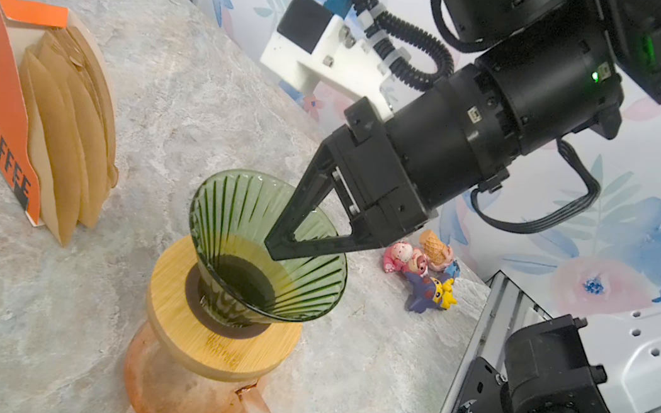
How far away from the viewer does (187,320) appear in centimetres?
23.8

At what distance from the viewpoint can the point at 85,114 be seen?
348mm

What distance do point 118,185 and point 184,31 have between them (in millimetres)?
358

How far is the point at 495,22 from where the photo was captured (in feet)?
0.62

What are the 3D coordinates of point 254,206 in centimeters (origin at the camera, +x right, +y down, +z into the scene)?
(-4.8, 0.1, 27.0)

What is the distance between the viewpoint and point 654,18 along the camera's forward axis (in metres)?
0.17

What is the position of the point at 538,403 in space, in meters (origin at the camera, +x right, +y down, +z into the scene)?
(0.167, 0.149, 0.328)

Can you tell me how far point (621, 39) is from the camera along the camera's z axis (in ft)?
0.62

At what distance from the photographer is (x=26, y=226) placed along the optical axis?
0.34 m

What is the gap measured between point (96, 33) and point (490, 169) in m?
0.55

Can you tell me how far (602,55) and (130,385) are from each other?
0.33 metres

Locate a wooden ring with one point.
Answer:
[225,351]

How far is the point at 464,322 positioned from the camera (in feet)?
1.77

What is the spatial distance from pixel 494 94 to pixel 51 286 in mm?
331

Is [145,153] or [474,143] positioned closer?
[474,143]

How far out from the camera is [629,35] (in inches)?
7.22

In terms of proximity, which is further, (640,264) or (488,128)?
(640,264)

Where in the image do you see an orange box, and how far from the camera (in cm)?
(0, 112), 34.2 cm
